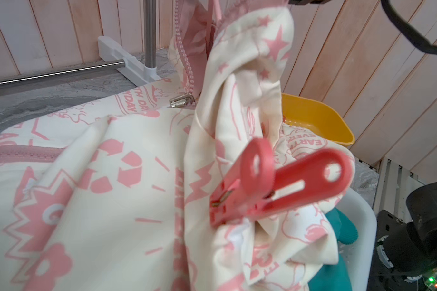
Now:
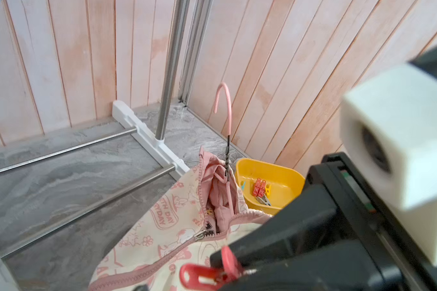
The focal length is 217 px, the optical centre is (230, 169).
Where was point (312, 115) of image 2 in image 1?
[341, 29]
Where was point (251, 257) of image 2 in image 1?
moved
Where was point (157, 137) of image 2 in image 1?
[147, 65]
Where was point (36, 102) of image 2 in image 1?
[1, 27]
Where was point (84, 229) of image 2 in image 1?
hidden
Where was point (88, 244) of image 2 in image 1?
hidden
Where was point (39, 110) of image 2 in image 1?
[7, 40]
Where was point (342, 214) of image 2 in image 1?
moved
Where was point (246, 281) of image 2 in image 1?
moved
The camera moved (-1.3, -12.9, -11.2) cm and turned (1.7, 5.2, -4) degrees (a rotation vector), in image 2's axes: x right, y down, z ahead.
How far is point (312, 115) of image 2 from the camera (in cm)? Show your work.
Match in image 1: (341, 29)
Lens distortion: small, but non-square pixels can throw off triangulation
Estimated depth ≈ 66.9 cm
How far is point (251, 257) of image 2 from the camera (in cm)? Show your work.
Match in image 1: it moved, so can't triangulate
Estimated depth ≈ 12.5 cm
